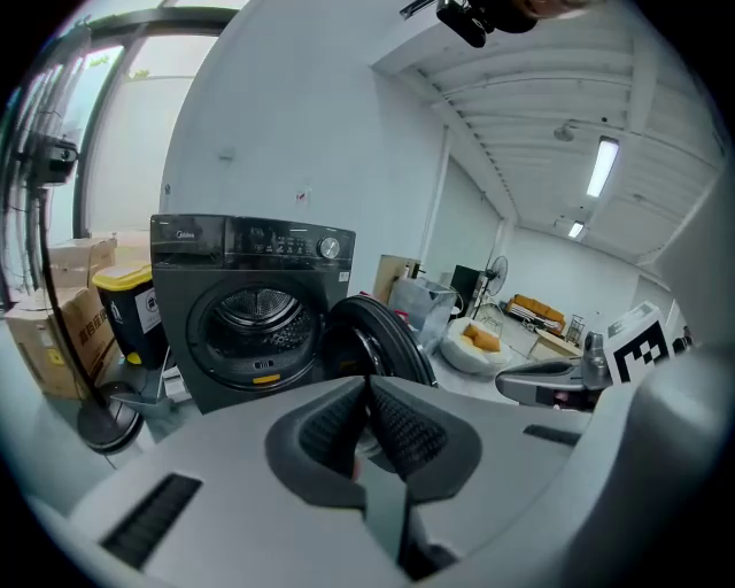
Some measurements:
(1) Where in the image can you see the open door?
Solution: (385, 339)
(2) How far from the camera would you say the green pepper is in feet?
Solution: Not in frame
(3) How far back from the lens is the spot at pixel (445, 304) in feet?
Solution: 5.6
